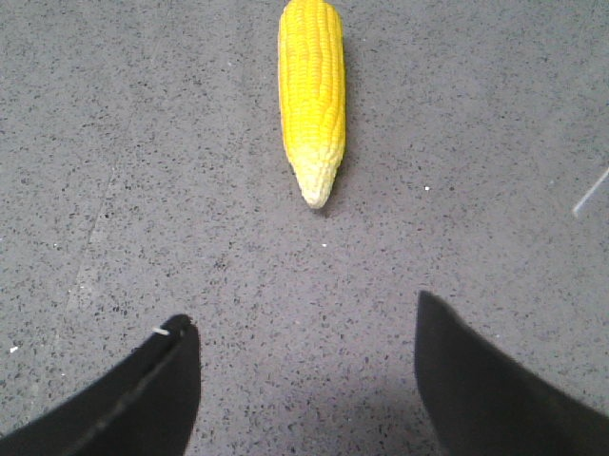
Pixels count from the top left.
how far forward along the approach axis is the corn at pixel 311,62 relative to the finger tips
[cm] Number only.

24.9

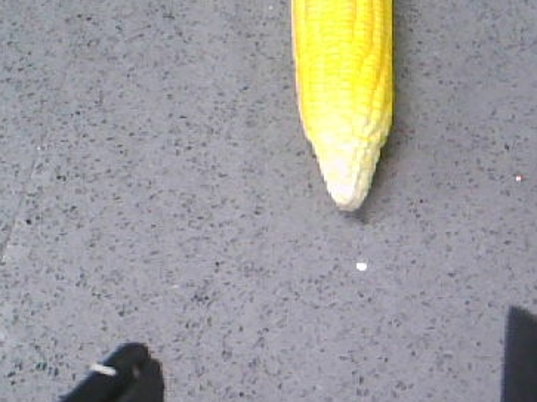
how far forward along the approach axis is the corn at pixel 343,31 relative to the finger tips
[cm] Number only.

23.0

